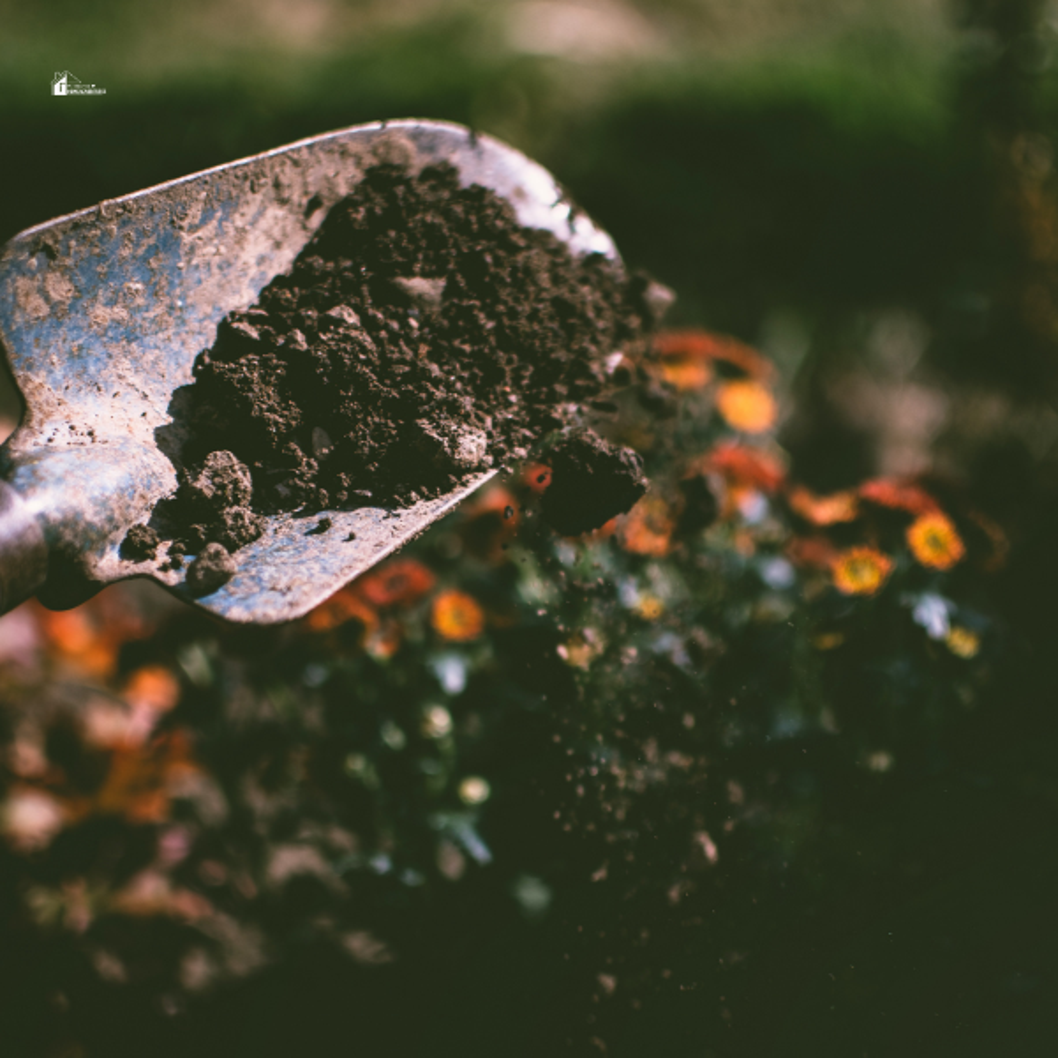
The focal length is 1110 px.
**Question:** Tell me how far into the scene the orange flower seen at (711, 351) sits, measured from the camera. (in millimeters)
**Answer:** 435

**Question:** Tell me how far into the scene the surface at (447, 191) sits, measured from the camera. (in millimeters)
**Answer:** 403

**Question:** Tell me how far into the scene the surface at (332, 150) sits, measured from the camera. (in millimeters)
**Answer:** 400

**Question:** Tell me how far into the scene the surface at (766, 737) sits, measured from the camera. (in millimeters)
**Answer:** 354

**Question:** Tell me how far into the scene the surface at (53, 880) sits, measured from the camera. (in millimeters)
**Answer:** 431

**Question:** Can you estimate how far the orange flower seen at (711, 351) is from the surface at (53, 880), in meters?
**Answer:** 0.328

